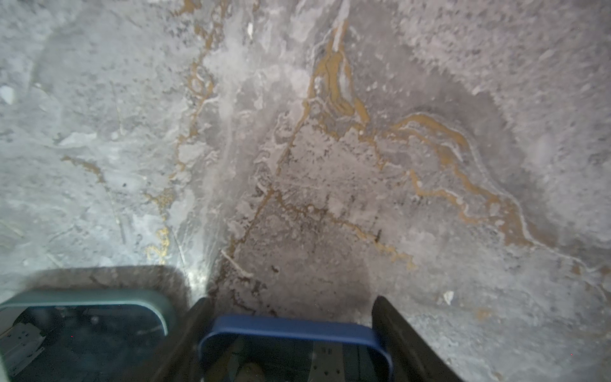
1. Using depth, how far is the teal-edged phone at <82, 327> from pixel <138, 230>? A rough figure will do.
approx. 41 mm
2. Based on this photo, what's the distance between the marble table at <331, 165> and pixel <361, 228>? A rough figure will do.
approx. 30 mm
3. How much distance separates the camera from pixel <138, 230>? A rough figure will do.
approx. 90 mm
4. If you stretched a string from pixel <467, 156> straight to pixel <256, 255>, how long would it be? A rough figure will do.
approx. 98 mm
5. I'm checking: pixel <373, 349> further than 200 mm from the camera?
no
